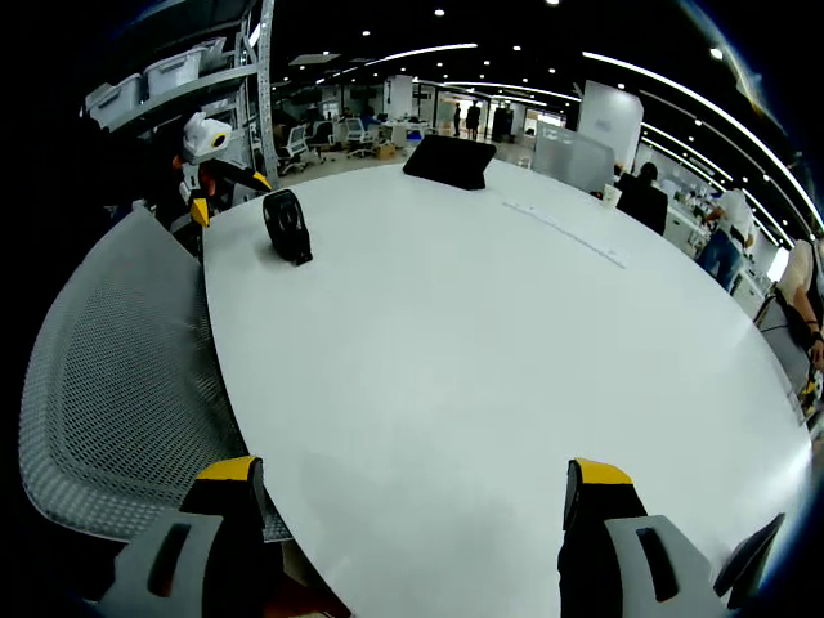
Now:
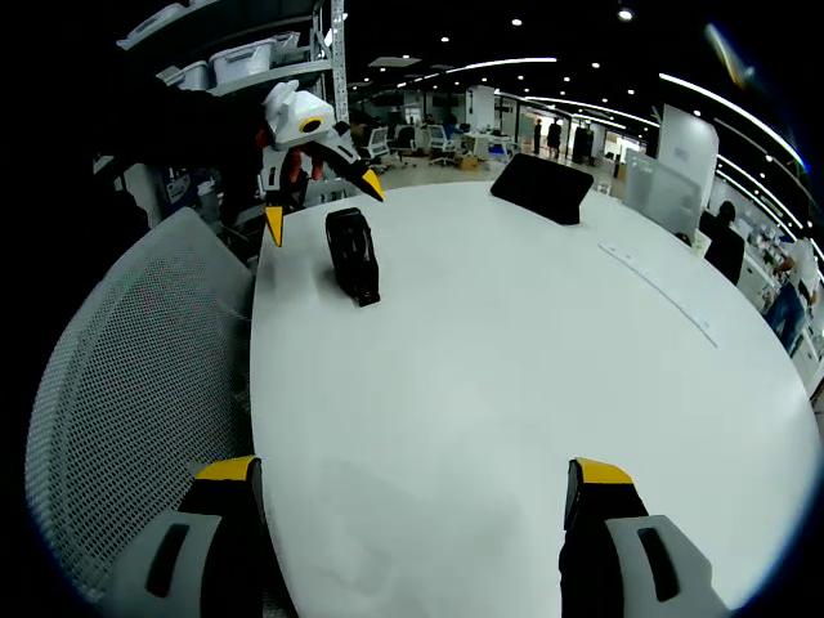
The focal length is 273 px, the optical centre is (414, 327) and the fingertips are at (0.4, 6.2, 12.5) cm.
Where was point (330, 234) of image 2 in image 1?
[267, 212]
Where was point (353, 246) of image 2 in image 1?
[288, 217]
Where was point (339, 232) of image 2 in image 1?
[276, 208]
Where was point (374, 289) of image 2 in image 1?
[307, 249]
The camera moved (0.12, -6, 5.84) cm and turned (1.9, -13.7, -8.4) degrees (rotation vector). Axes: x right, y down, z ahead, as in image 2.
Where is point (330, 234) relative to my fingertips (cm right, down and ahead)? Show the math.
Match in image 1: (267, 212)
Lens distortion: too large to triangulate
Estimated depth ≈ 30.0 cm
Right of the camera ≈ -10.0 cm
Down from the camera ≈ -10.9 cm
Offset = (right, down, depth) − fingertips = (-10.0, -10.9, 30.0) − (0.4, 6.2, 12.5) = (-10.4, -17.1, 17.5) cm
Would the fingertips close on that exact spot? no
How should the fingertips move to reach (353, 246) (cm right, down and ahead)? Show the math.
Match in image 1: (288, 217)
Lens distortion: too large to triangulate
Estimated depth ≈ 28.2 cm
Right of the camera ≈ -6.6 cm
Down from the camera ≈ -8.7 cm
Offset = (right, down, depth) − fingertips = (-6.6, -8.7, 28.2) − (0.4, 6.2, 12.5) = (-7.0, -14.9, 15.7) cm
Would the fingertips close on that exact spot? no
